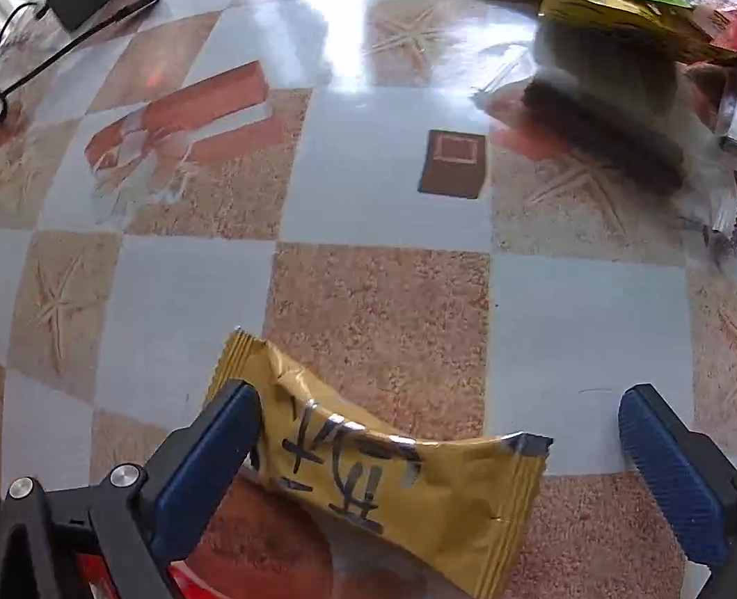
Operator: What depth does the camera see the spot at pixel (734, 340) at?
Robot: That's 10.0 cm.
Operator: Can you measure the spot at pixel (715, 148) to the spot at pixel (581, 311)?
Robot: Looks like 8.0 cm.
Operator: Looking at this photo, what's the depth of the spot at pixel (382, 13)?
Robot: About 15.7 cm from the camera.
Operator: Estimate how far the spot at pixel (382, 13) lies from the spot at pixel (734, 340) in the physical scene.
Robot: It's about 18.8 cm.
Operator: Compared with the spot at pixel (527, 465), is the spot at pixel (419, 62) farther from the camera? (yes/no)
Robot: yes
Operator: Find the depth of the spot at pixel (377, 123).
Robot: I'd say 13.9 cm.
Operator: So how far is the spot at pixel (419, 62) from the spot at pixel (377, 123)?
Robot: ~3.4 cm
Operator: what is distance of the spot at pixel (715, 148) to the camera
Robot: It's about 10.5 cm away.
